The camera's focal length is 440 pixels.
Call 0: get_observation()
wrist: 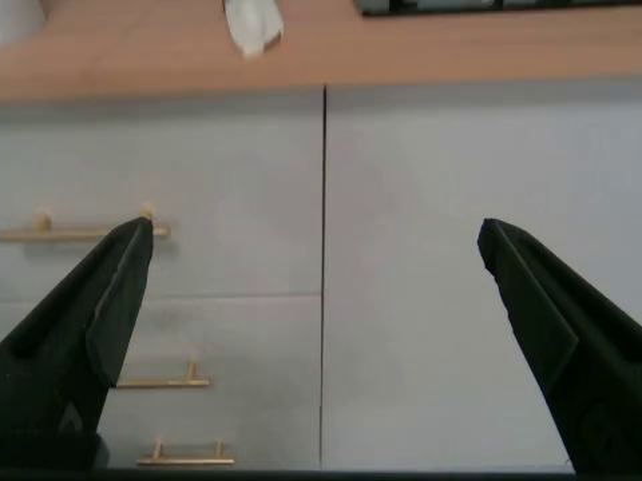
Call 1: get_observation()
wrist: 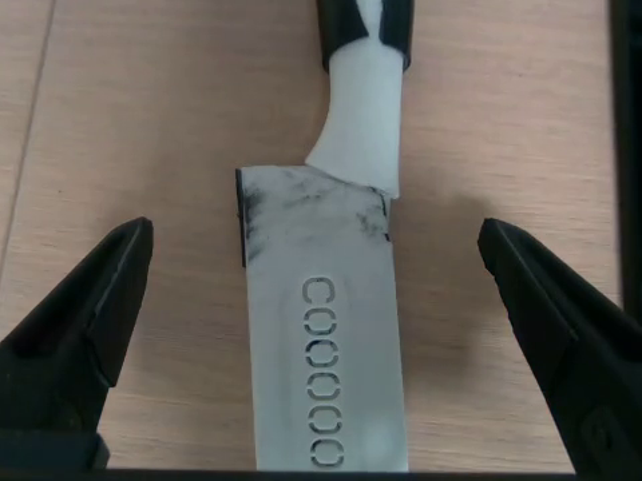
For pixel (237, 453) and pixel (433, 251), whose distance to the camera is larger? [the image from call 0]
Pixel (237, 453).

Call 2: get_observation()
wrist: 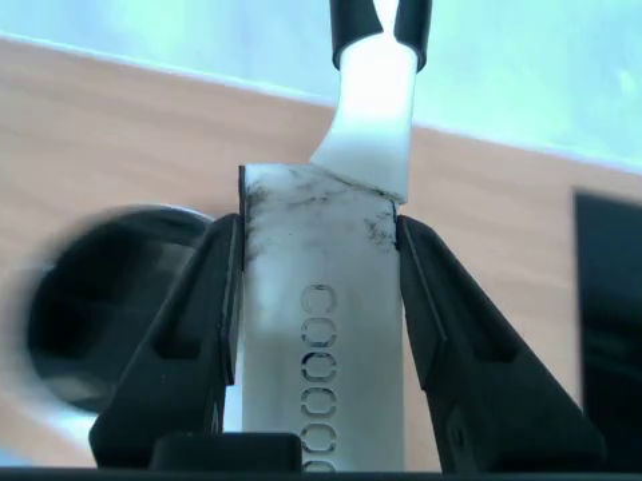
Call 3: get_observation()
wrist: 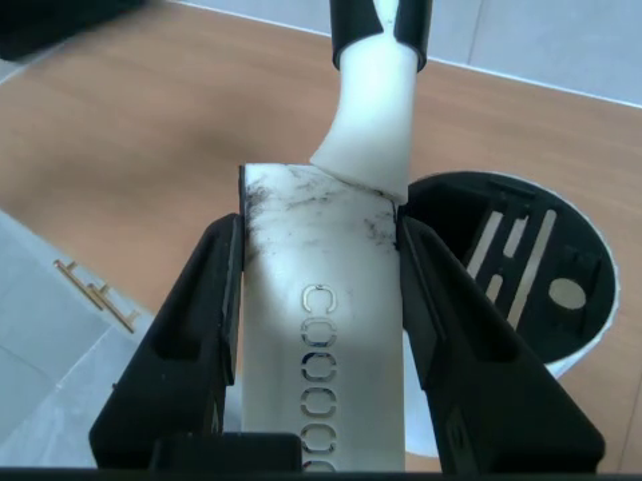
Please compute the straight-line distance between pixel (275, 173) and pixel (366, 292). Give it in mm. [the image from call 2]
43 millimeters.

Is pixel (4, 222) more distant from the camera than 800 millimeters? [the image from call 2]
No.

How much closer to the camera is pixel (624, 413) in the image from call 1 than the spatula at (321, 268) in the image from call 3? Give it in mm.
47 millimeters.

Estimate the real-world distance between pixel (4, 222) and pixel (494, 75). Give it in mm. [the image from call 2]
682 millimeters.

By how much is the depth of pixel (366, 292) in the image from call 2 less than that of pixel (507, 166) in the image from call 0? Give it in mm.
206 millimeters.

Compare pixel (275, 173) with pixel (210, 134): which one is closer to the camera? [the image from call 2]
Pixel (275, 173).

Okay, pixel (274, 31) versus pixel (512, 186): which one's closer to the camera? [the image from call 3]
Pixel (512, 186).

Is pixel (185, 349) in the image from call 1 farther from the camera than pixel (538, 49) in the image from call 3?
No.

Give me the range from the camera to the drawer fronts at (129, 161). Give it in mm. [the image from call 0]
301 millimeters.

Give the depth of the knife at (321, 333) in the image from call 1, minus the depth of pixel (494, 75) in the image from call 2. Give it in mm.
-434 millimeters.

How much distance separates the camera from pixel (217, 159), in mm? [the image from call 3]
669 millimeters.

